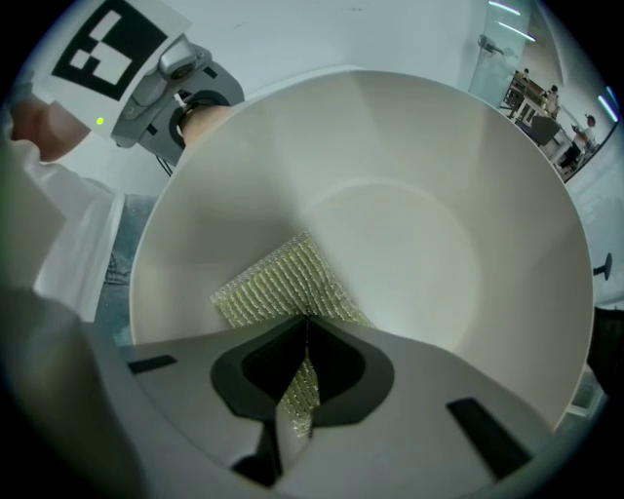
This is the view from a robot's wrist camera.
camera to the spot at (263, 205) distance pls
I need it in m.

0.117 m

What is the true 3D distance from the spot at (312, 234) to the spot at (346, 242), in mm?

30 mm

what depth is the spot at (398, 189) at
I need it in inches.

4.8 in

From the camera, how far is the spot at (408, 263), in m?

0.109 m

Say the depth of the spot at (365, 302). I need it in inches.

4.4 in

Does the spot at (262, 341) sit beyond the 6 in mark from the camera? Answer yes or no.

No

